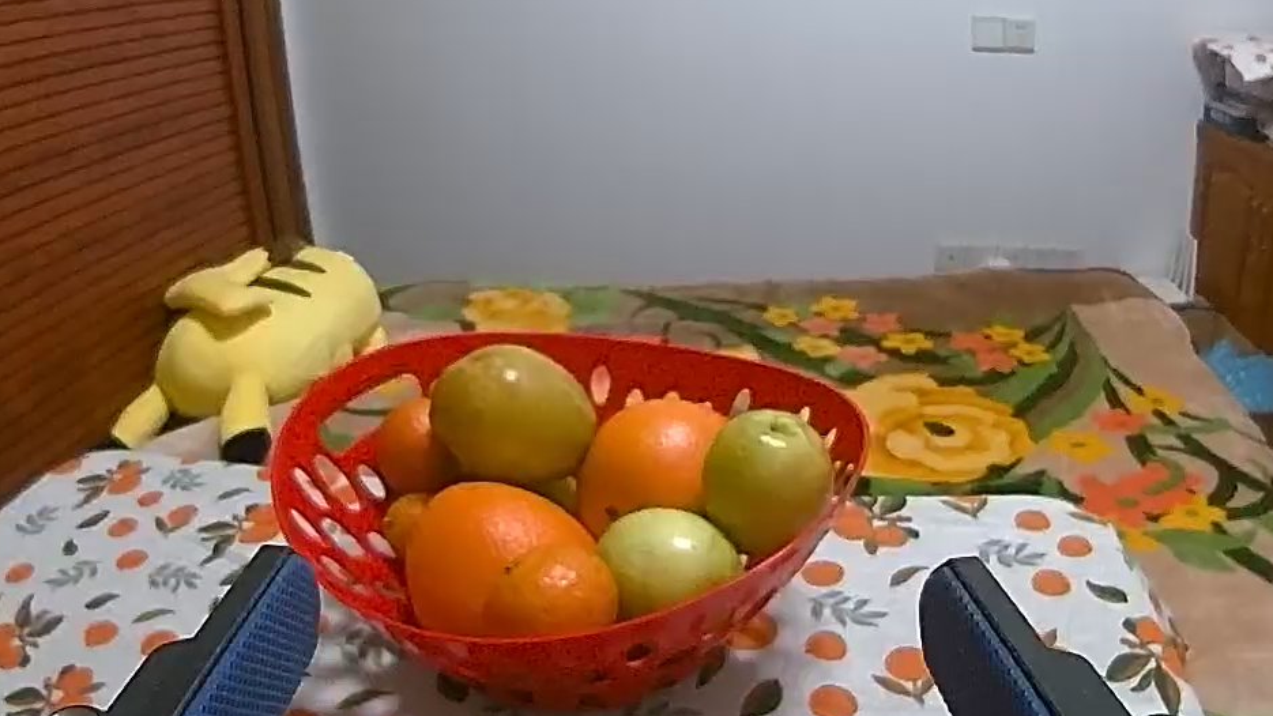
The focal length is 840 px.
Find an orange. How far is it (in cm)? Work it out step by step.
Location: (478, 527)
Opposite edges: (411, 600), (544, 500)
Size in pixels = sqrt((544 - 411)^2 + (600 - 500)^2) = 166 px
Actual size: about 6.5 cm
Distance = focal length * actual size / size in pixels = 840 * 6.5 / 166 = 32.9 cm
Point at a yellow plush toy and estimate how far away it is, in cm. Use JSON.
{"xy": [259, 330], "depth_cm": 105.4}
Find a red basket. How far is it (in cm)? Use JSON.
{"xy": [327, 496], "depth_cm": 35.1}
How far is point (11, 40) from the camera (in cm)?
76.9
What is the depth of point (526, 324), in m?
1.420
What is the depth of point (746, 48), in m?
2.041
